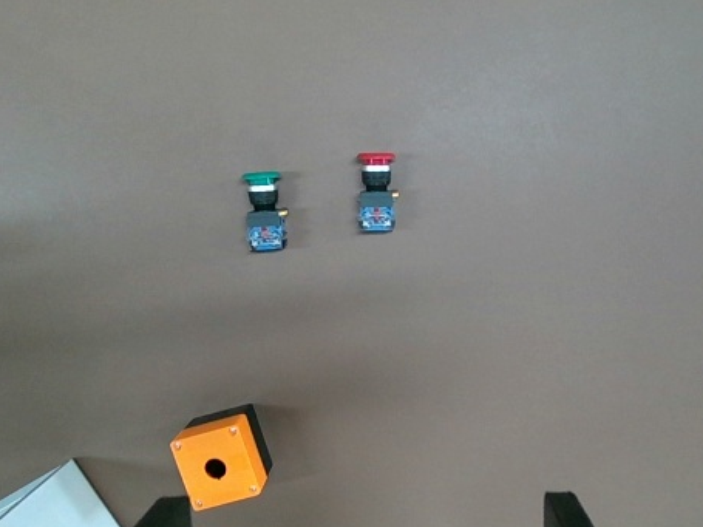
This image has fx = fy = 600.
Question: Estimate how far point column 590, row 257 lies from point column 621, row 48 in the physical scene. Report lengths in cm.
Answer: 21.2 cm

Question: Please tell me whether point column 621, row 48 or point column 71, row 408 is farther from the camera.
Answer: Point column 71, row 408

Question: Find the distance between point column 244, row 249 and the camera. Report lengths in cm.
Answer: 64.5 cm

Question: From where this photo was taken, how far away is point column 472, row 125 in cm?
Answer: 60.7 cm

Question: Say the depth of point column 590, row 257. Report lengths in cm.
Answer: 61.2 cm

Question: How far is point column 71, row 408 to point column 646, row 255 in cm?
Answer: 64.8 cm

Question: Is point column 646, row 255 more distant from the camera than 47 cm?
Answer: Yes

